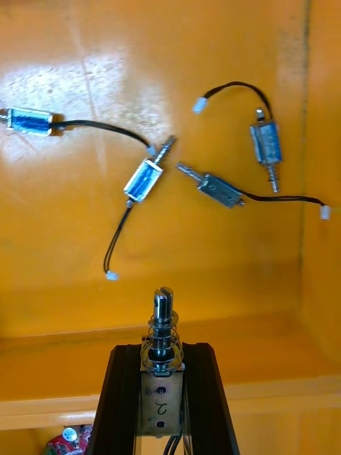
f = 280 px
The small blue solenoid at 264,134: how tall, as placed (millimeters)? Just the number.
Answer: 16
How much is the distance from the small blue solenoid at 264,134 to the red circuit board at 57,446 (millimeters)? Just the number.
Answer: 394
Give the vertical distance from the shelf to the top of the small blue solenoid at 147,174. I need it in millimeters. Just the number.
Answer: 15
